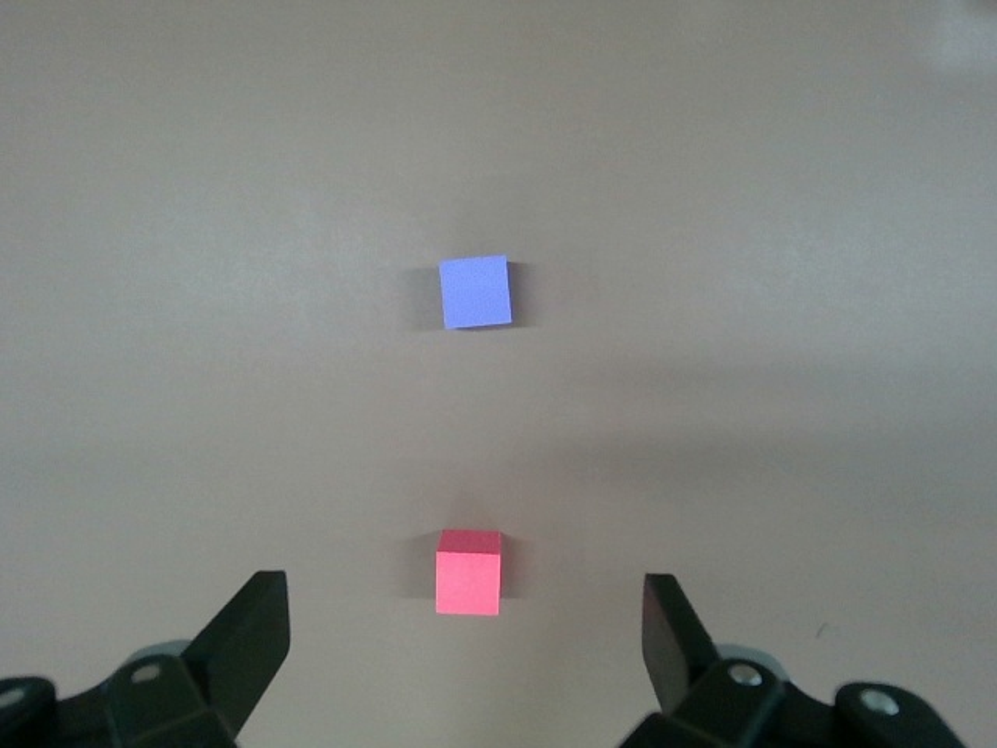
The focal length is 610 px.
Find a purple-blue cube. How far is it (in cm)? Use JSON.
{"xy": [474, 293], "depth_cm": 53.9}
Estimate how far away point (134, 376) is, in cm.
60.3
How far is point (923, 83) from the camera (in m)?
0.578
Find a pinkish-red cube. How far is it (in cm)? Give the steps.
Pixel: (469, 569)
Opposite edges: (468, 530), (468, 614)
Size in the image = 614 - 530 = 84 px
Physical size ≈ 8.0 cm
Distance = focal length * physical size / size in the image = 610 * 8.0 / 84 = 58.1 cm
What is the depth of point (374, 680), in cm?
64.4
